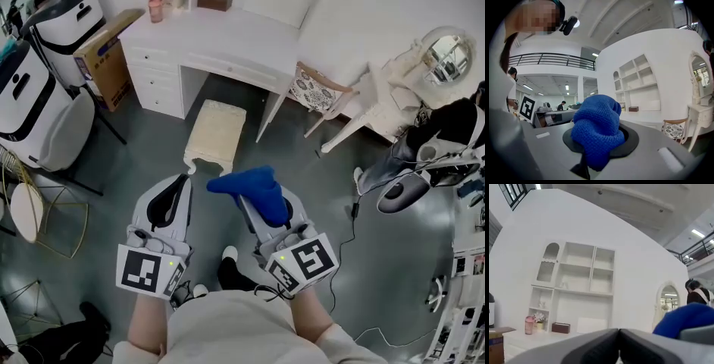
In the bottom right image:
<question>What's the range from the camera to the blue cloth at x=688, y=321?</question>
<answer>~0.11m.</answer>
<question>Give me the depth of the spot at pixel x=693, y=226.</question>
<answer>~4.06m.</answer>
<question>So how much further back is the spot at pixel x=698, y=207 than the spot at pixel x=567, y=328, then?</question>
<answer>~2.05m.</answer>
